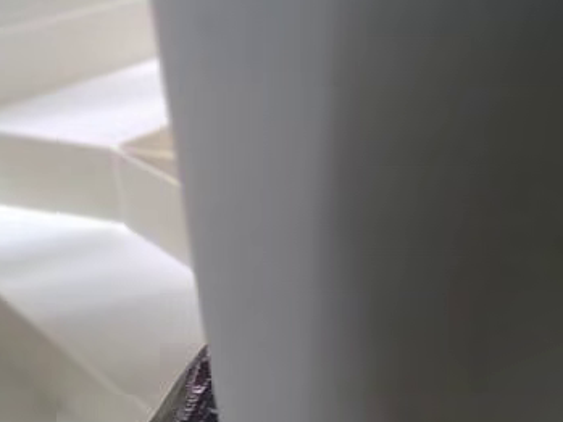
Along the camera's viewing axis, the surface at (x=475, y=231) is 0.046 meters out.
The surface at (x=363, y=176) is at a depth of 0.048 meters.
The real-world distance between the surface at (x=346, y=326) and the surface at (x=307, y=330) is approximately 0.004 meters.
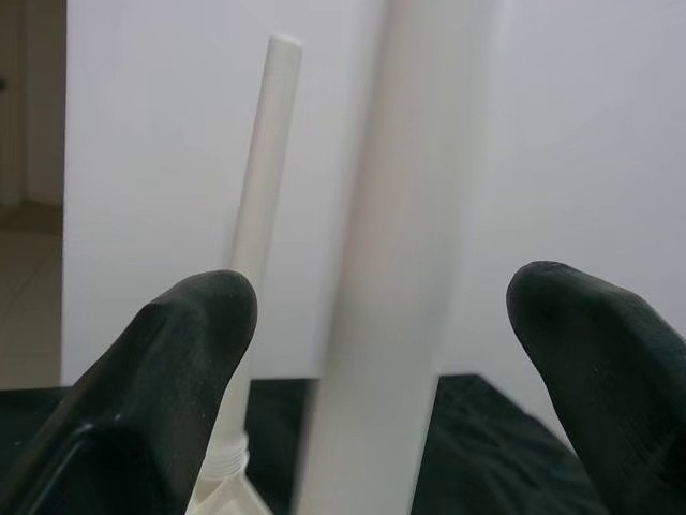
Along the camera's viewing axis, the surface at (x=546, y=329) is 0.087 meters out.
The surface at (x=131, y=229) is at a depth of 0.490 meters.
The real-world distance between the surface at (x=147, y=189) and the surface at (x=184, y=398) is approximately 0.473 meters.
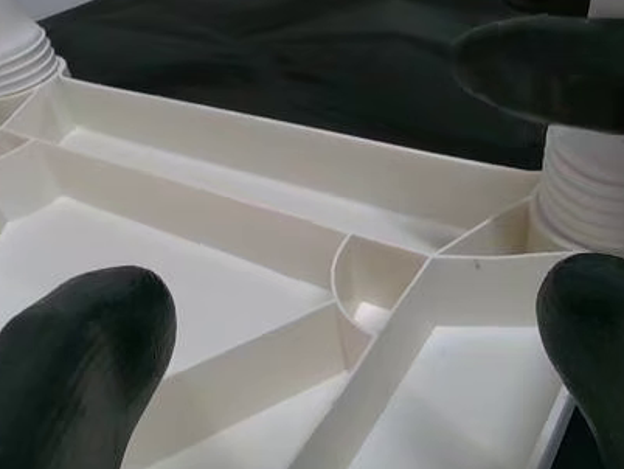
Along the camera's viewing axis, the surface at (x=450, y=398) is 0.194 meters out.
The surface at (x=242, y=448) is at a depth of 0.197 meters.
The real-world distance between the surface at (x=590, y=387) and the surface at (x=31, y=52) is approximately 0.348 meters.
